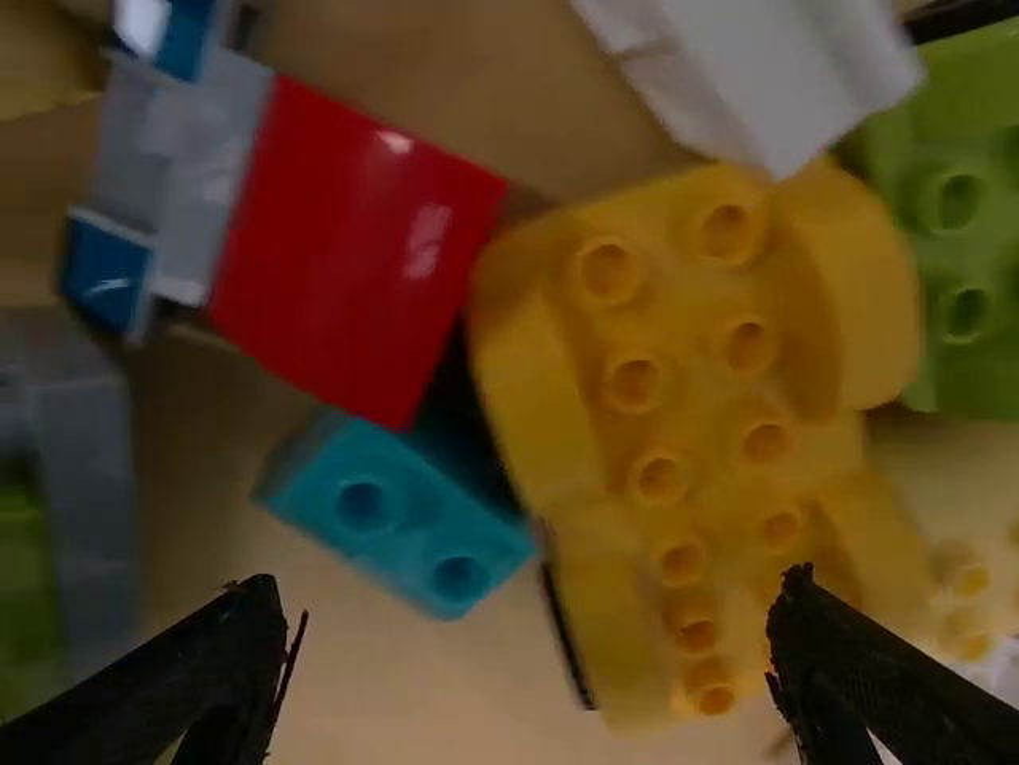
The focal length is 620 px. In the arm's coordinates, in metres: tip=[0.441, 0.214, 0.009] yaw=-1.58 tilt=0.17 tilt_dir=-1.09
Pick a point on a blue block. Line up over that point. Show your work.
Blue block: at (352, 482)
Spot straight below the gripper: (505, 519)
Error right in the picture ≈ -0.023 m
Error up in the picture ≈ 0.024 m
Picture right, in the arm's axes = (cos(yaw), sin(yaw)) = (cos(-1.58), sin(-1.58)) = (-0.009, -1.000)
Picture up, in the arm's axes = (-sin(yaw), cos(yaw)) = (1.000, -0.009)
Move = error right × picture right + error up × picture up = -0.023 × (-0.009, -1.000) + 0.024 × (1.000, -0.009) = (0.024, 0.023) m
New position = tip + move = (0.441, 0.214) + (0.024, 0.023) = (0.465, 0.237) m
Length of the move = √(0.024² + 0.023²) = 0.033 m
Already lined up (within 0.02 m)? 0.033 ≥ 0.02, so no
